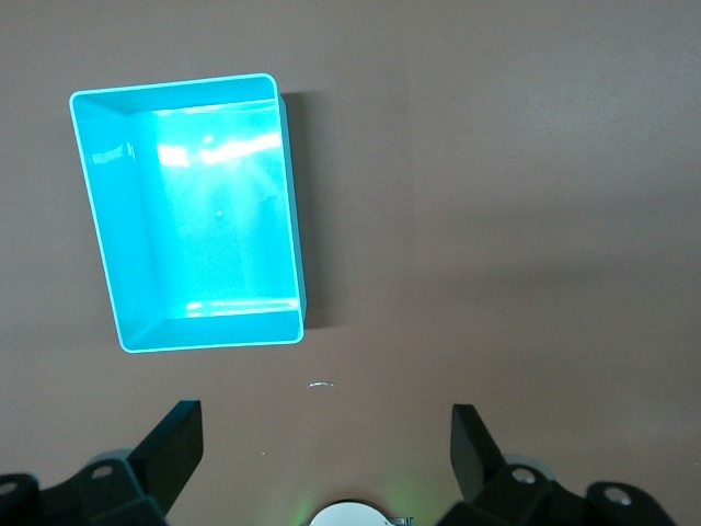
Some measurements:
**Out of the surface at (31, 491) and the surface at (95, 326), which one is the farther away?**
The surface at (95, 326).

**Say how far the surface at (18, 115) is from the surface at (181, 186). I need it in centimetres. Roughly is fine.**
About 24 centimeters.

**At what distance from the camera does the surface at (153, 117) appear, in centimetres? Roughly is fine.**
About 58 centimeters.

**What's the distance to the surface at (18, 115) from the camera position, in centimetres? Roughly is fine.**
About 58 centimeters.

